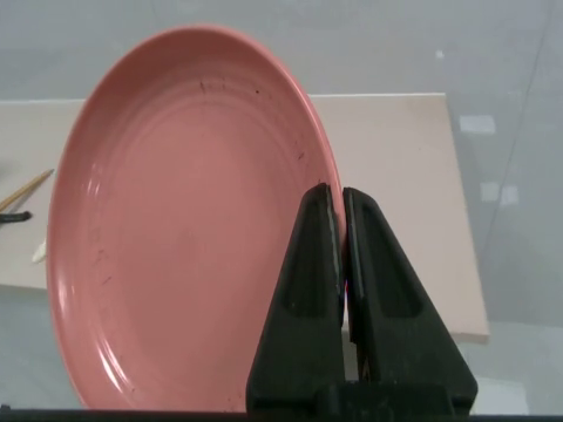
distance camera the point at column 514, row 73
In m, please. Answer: 0.662 metres
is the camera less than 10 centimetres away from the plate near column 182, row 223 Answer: No
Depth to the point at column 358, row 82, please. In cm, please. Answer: 75.0 centimetres
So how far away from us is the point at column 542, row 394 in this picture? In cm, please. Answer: 88.5 centimetres
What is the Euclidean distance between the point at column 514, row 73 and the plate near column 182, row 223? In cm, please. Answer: 70.7 centimetres
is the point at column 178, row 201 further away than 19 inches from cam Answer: No
